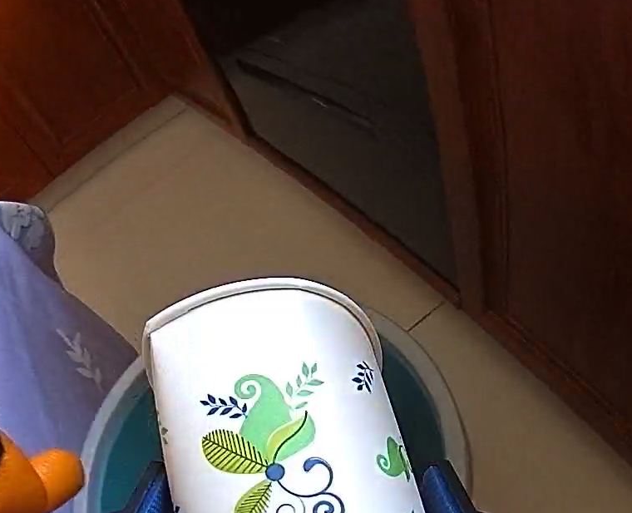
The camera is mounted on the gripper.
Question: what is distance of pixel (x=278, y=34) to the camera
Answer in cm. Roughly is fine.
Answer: 61 cm

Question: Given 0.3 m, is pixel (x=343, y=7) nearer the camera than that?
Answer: No

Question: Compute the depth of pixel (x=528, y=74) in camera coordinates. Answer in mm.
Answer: 312 mm

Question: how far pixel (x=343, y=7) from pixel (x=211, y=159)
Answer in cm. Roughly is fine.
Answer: 84 cm

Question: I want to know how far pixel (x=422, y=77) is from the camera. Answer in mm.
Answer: 421 mm

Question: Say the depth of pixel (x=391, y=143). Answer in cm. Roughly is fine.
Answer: 56 cm

